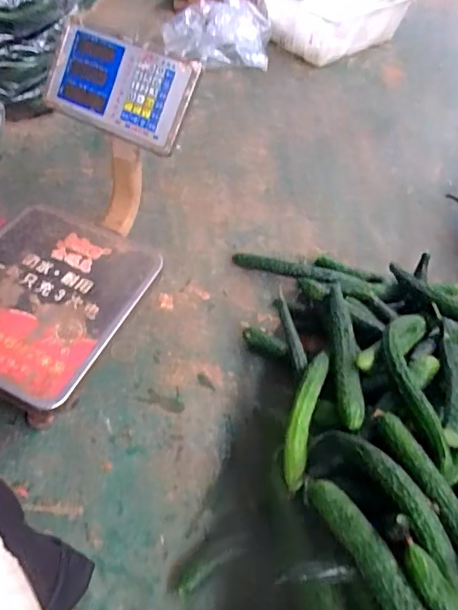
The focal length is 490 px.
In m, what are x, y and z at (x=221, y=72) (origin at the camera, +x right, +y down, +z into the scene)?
(-0.024, -0.703, 1.410)

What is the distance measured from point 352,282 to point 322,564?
1.683 ft

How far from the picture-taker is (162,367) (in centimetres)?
84.2

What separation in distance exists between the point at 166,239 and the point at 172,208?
2.94 inches

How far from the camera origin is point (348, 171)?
1.23m

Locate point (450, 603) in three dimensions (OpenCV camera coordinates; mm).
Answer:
(214, 287, 519)

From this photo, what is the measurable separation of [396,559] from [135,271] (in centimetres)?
53.7

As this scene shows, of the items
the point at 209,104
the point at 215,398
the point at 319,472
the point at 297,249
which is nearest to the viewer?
the point at 319,472

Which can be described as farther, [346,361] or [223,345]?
[223,345]

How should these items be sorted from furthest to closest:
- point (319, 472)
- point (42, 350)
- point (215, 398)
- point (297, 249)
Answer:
1. point (297, 249)
2. point (215, 398)
3. point (42, 350)
4. point (319, 472)

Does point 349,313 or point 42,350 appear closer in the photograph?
point 42,350

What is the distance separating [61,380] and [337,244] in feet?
2.12

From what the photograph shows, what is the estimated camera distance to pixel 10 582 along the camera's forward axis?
215 millimetres

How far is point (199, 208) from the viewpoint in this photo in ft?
3.50

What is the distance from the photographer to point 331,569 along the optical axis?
0.56m

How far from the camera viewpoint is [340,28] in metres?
1.45

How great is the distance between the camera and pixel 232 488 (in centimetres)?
73.9

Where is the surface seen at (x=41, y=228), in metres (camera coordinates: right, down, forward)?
(-0.337, -0.138, 0.846)

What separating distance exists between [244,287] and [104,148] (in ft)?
1.80

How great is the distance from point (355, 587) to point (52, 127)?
3.668ft

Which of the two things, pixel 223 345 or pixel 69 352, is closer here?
pixel 69 352

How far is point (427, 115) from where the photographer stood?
4.682 ft

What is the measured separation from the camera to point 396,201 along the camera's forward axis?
3.938 feet
